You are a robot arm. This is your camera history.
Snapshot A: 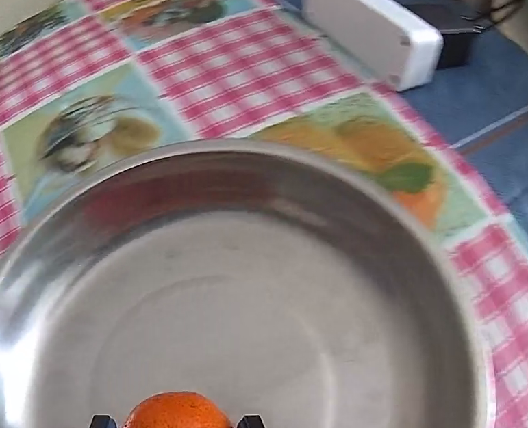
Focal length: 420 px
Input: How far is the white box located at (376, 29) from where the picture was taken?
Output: 262mm
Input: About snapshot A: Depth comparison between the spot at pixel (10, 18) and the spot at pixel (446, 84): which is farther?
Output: the spot at pixel (10, 18)
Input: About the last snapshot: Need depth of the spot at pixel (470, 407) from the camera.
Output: 136mm
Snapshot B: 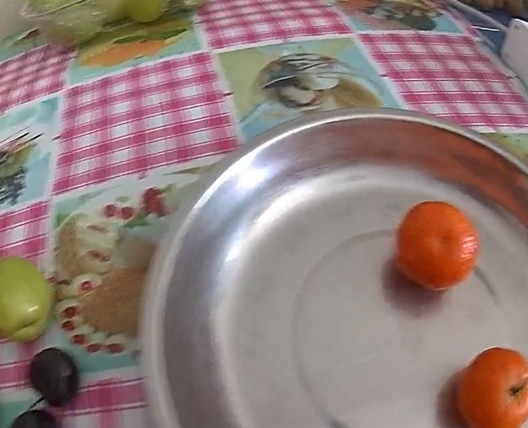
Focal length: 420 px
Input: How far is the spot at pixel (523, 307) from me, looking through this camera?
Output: 186mm
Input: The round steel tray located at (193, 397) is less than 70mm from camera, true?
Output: no
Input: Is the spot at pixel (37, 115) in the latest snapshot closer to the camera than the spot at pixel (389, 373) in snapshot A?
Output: no
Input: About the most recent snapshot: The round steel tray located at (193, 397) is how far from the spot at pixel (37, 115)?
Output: 264mm
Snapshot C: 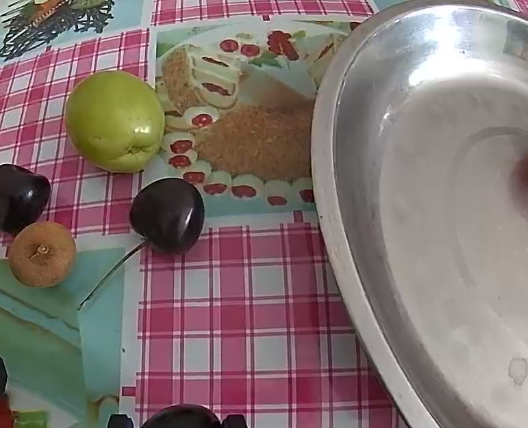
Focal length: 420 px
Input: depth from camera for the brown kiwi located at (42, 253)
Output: 131mm
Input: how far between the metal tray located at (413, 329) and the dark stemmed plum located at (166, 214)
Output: 95mm
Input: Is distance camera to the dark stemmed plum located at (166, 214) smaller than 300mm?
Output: yes
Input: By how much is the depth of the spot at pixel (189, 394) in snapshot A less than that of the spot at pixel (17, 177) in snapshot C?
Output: 35mm
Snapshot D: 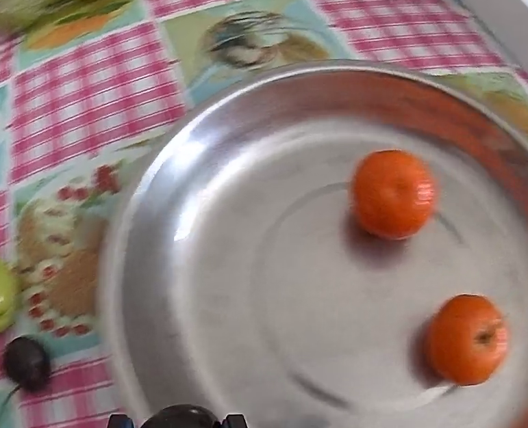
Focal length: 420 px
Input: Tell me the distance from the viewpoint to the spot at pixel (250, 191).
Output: 213mm
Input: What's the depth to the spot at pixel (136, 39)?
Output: 293mm
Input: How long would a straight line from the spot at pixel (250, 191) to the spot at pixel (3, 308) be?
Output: 135mm
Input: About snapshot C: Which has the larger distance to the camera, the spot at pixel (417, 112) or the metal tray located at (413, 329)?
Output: the spot at pixel (417, 112)
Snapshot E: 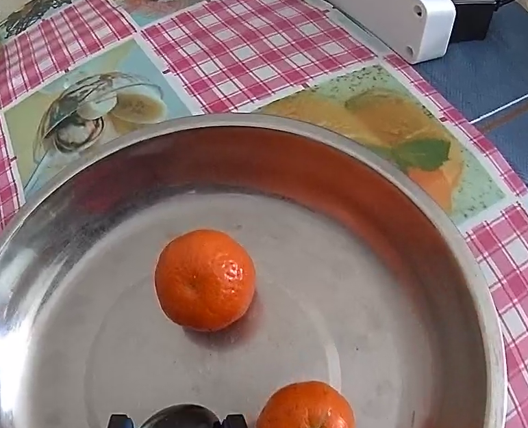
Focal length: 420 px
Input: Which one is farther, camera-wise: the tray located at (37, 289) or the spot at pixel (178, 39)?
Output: the spot at pixel (178, 39)
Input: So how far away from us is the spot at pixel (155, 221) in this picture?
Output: 202mm
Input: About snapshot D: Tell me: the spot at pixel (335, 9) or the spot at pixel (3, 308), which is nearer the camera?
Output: the spot at pixel (3, 308)
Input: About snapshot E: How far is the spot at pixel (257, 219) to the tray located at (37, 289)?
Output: 112mm
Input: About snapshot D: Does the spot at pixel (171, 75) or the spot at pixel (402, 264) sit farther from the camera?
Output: the spot at pixel (171, 75)
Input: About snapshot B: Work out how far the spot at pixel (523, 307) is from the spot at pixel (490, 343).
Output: 30mm
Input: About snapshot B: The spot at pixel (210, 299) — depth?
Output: 185mm
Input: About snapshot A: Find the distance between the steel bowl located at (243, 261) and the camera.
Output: 204mm
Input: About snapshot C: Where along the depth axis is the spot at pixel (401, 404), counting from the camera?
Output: 102mm
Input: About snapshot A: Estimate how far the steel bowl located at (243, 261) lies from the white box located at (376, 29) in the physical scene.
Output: 187mm
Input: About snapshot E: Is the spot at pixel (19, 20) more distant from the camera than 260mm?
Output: yes
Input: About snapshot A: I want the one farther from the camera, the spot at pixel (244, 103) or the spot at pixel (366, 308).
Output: the spot at pixel (244, 103)
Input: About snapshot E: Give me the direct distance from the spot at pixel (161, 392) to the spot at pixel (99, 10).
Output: 324mm
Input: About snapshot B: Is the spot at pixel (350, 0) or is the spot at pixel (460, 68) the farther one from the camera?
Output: the spot at pixel (350, 0)
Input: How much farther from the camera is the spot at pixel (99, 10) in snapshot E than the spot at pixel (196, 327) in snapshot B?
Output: 154mm
